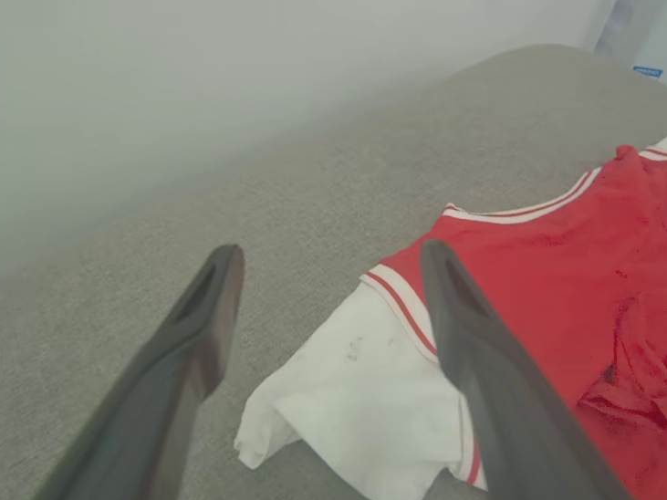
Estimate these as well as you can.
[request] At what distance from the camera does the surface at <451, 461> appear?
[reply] It's about 0.221 m away.
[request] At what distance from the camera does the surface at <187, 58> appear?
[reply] It's about 0.453 m away.
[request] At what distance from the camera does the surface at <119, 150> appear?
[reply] It's about 0.471 m away.
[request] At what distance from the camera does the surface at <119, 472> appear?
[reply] It's about 0.061 m away.
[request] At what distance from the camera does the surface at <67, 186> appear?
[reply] It's about 0.463 m away.
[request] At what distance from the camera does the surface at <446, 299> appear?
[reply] It's about 0.086 m away.
